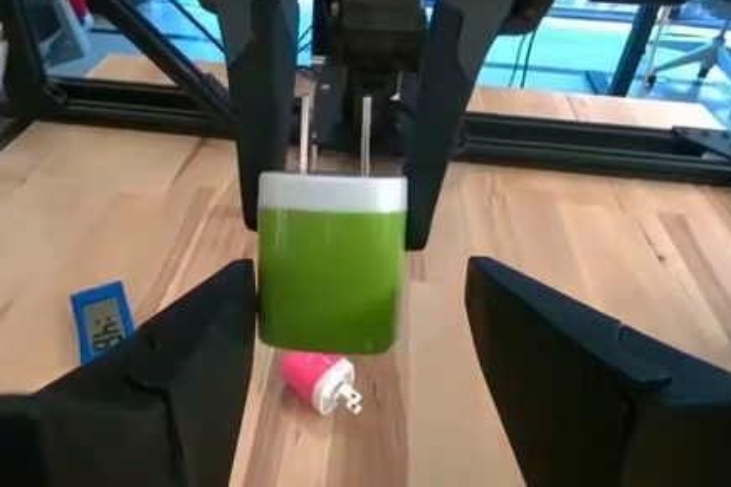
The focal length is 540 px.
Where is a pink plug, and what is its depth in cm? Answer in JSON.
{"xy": [318, 380], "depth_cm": 30.9}
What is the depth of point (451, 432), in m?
0.313
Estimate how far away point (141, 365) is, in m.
0.063
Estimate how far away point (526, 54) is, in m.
2.920
